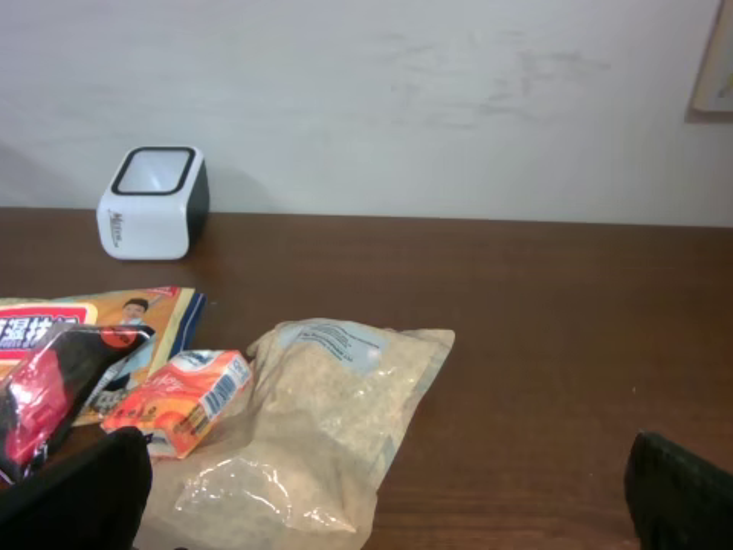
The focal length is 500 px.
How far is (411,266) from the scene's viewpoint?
1.685 feet

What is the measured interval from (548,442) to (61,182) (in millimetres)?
640

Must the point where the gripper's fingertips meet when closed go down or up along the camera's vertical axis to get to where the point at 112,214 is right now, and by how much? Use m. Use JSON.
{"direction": "up", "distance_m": 0.094}

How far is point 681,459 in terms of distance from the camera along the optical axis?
0.253 feet

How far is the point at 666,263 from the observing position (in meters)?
0.522

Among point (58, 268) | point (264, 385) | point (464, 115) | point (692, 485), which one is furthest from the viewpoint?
point (464, 115)

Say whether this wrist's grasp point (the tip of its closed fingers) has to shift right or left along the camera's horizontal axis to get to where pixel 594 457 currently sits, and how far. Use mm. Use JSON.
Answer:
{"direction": "right", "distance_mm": 137}

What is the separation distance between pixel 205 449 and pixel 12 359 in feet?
0.532

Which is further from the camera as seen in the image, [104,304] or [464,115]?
[464,115]

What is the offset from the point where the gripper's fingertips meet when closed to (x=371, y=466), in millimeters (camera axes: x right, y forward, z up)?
(0, 194, -77)

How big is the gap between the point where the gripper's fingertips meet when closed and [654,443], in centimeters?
4.8

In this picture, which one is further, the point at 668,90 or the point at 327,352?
the point at 668,90

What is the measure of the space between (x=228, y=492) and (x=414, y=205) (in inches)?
17.47

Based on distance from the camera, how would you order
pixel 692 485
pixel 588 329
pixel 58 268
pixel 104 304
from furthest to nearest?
pixel 58 268
pixel 588 329
pixel 104 304
pixel 692 485

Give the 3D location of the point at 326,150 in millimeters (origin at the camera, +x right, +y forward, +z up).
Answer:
(-48, 595, 149)

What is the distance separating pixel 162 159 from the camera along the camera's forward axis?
1.807ft

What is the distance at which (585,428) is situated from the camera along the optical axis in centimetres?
32.1

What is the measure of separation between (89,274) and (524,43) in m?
0.508

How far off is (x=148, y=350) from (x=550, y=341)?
0.307 meters

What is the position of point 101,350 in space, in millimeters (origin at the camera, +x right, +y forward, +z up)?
(-177, 339, -51)

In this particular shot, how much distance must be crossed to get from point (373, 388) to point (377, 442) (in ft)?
0.119

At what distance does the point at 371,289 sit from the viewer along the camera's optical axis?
1.554 ft

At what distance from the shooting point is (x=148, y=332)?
0.357m

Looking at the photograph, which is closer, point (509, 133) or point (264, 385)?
point (264, 385)

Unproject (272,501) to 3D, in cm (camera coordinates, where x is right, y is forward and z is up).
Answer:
(-4.5, 24.0, -10.9)

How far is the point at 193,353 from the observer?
0.328 metres

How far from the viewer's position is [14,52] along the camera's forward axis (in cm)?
56.3
